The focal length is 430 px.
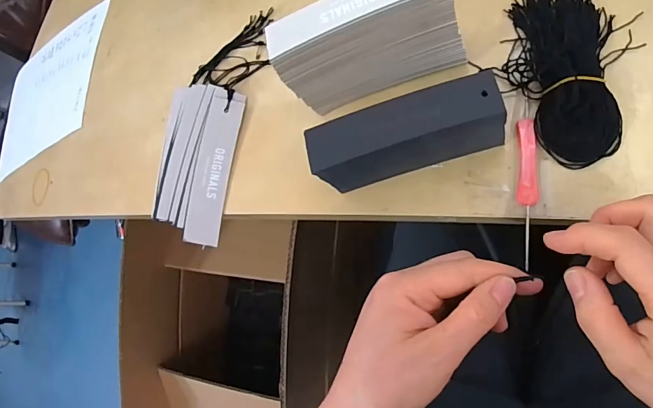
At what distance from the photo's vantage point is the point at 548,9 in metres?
0.29

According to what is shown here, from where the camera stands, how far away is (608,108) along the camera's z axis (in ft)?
0.83

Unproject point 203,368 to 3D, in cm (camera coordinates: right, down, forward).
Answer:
(-30.4, 35.6, 91.4)

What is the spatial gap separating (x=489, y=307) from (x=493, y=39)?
0.22 meters

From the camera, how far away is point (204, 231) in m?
0.36

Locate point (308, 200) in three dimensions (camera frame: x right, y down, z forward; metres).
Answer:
(-0.014, -0.003, 0.341)

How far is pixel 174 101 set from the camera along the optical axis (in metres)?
0.40

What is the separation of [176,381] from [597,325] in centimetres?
77.8

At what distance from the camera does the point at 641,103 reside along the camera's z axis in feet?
0.84

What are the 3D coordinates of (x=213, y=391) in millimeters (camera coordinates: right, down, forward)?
(-228, 329, 729)

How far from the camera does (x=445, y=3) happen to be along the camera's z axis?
253mm

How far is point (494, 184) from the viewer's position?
0.29 m

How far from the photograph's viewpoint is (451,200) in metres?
0.30

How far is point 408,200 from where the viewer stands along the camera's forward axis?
31.0 centimetres

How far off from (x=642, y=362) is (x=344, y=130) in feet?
0.72
